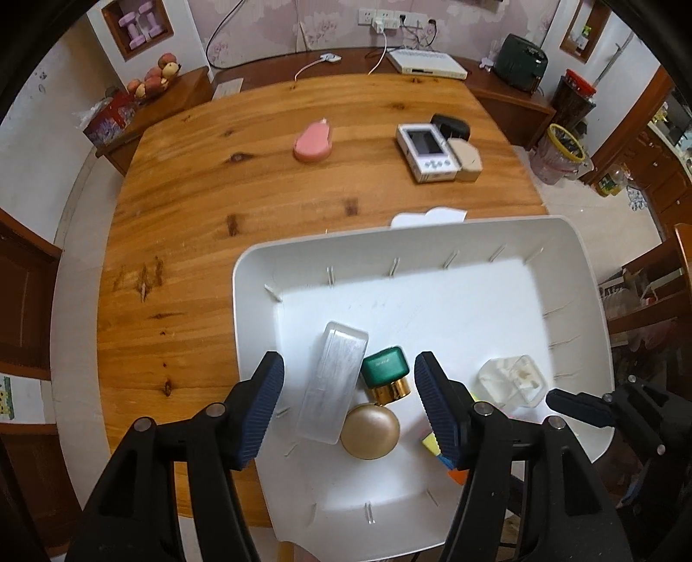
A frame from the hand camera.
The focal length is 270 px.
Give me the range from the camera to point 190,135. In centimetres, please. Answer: 32.2 centimeters.
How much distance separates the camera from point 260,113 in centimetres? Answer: 33.0 centimeters.
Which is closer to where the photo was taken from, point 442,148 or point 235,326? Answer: Point 235,326.
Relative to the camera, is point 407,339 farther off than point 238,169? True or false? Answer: False.
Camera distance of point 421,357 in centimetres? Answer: 10.9 centimeters.
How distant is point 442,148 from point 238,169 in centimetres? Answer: 25.6 centimeters.
